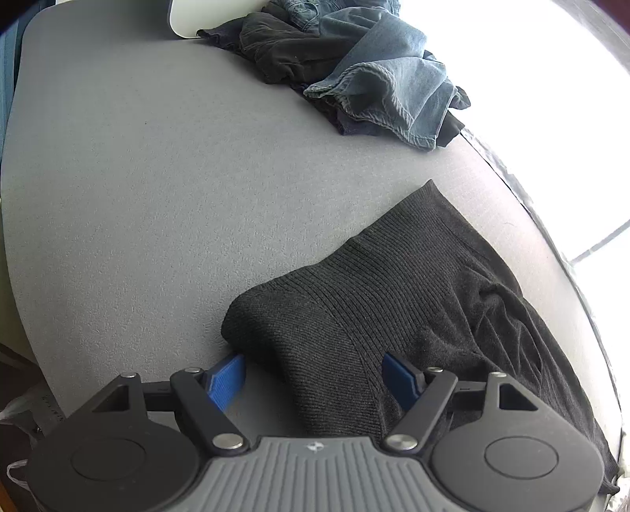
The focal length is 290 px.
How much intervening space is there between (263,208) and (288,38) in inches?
11.63

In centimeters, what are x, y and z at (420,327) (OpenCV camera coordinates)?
(8.1, 3.0, 21.3)

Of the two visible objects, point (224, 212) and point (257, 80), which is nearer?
point (224, 212)

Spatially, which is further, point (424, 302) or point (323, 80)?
point (323, 80)

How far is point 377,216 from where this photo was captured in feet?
0.862

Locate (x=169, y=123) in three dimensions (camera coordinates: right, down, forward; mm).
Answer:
(-134, -153, 219)

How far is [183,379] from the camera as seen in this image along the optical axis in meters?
0.091

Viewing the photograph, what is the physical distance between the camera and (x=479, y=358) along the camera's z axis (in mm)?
202

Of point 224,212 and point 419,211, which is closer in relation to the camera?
point 224,212

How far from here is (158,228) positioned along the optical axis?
174 mm

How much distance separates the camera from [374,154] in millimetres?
316

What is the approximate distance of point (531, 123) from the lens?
0.423 m

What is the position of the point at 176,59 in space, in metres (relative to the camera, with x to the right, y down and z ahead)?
(-0.188, -0.313, 0.279)

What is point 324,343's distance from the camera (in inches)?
6.20

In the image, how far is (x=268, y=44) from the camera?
0.934 ft

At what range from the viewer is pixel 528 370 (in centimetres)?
25.3

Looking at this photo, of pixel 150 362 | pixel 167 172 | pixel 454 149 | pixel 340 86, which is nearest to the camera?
pixel 150 362

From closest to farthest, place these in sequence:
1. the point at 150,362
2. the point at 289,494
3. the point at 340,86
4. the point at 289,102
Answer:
1. the point at 289,494
2. the point at 150,362
3. the point at 340,86
4. the point at 289,102

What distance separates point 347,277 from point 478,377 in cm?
13.5

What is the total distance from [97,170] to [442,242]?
0.321 m

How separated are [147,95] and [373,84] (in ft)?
0.850

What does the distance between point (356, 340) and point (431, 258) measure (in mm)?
129

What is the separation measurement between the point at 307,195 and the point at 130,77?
0.905 feet
